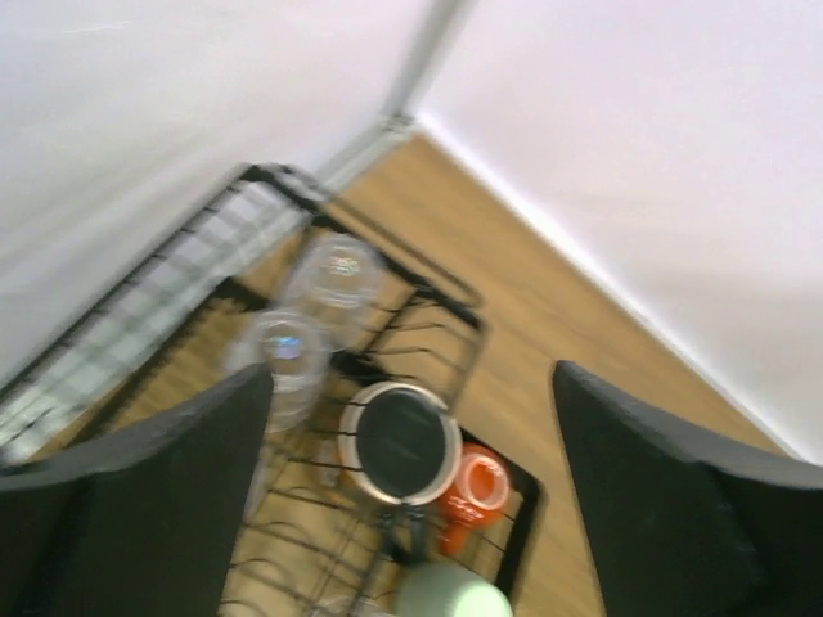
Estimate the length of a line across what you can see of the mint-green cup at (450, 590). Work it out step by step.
True size ≈ 8.5 cm
Opposite edges: (400, 590), (498, 590)
Apparent size = 498 - 400 = 98 px
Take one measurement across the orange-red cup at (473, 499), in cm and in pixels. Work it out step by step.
True size ≈ 10.7 cm
Opposite edges: (448, 555), (494, 454)
Apparent size = sqrt((494 - 448)^2 + (555 - 454)^2) = 111 px
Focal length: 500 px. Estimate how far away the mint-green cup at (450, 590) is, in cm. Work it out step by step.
Depth = focal length * true size / apparent size = 500 * 8.5 / 98 = 43.4 cm
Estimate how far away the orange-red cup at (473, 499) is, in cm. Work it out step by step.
Depth = focal length * true size / apparent size = 500 * 10.7 / 111 = 48.2 cm
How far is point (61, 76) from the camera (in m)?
0.268
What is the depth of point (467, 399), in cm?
62.2
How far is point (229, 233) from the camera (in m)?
0.599
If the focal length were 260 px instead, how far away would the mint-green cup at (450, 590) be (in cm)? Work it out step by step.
Depth = focal length * true size / apparent size = 260 * 8.5 / 98 = 22.6 cm
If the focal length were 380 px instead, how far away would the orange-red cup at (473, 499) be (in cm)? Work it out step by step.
Depth = focal length * true size / apparent size = 380 * 10.7 / 111 = 36.6 cm
